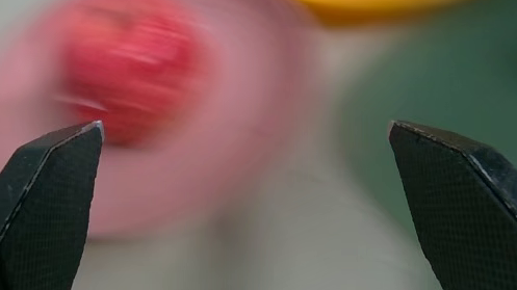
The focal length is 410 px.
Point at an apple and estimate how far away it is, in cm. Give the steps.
Location: (130, 56)
Opposite edges: (63, 55), (195, 76)
Apparent span = √((195 − 63)² + (76 − 55)²) = 134 px
Real span ≈ 6.7 cm
Distance = focal length × real span / apparent span = 410 × 6.7 / 134 = 20.5 cm
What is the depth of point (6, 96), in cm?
24.2
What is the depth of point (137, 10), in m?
0.204
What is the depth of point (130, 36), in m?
0.192
